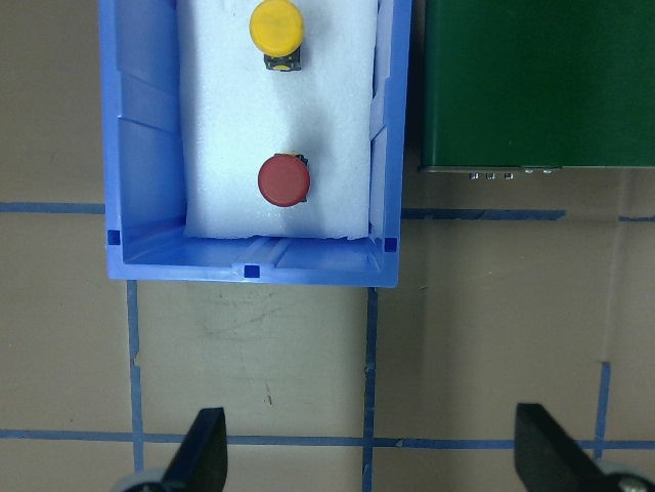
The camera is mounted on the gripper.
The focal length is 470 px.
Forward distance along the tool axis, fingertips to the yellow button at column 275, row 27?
193 mm
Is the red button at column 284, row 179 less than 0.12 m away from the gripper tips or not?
no
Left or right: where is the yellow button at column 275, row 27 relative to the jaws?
left
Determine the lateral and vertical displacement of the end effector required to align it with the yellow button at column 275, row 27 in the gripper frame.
52 mm left, then 191 mm up
